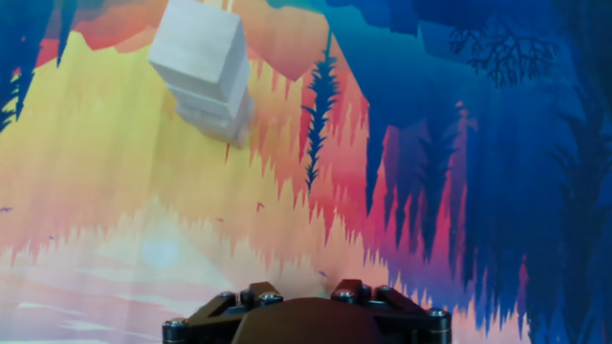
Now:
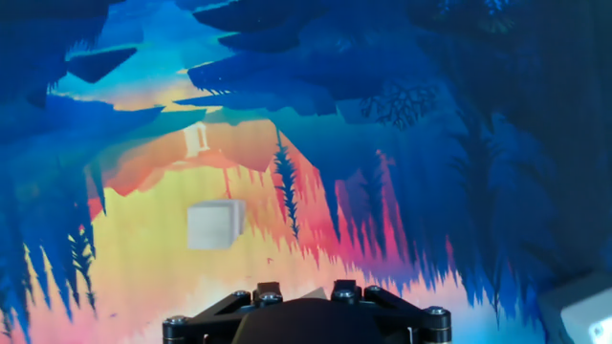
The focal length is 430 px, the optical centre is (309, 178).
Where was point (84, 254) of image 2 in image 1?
[5, 109]
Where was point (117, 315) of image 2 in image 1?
[11, 212]
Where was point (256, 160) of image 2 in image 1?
[289, 62]
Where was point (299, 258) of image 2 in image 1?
[304, 218]
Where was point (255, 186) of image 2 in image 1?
[275, 96]
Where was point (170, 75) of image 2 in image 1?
out of view
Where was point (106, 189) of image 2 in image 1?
[73, 33]
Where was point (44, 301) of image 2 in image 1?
out of view
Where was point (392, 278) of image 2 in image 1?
[429, 294]
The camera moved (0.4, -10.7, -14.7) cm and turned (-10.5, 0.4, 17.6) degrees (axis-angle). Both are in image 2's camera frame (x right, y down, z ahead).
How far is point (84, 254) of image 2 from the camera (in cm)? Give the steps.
Same point in image 1: (5, 109)
Lens distortion: small
Without the rotation = (5, 109) rotated by (10.5, -0.4, -17.6) degrees = (-27, 127)
Disparity in y = 127 - 254 = -127 px
Pixels from centre = 127 - 178 = -51 px
Depth = (focal length × move down - pixels from centre × move ahead) / disparity = (430 × (-10.7) - (-51) × (-14.7)) / (-127) = (-4601 - 749.7) / (-127) = -5350.7 / (-127) = 42.1 cm
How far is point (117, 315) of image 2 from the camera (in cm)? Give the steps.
Same point in image 1: (11, 212)
Lens distortion: small
Without the rotation = (11, 212) rotated by (10.5, -0.4, -17.6) degrees = (24, 222)
Disparity in x = 24 - 117 = -93 px
Pixels from centre = 24 - 309 = -285 px
Depth = (focal length × move right - pixels from centre × move ahead) / disparity = (430 × 0.4 - (-285) × (-14.7)) / (-93) = (172 - 4189.5) / (-93) = -4017.5 / (-93) = 43.2 cm
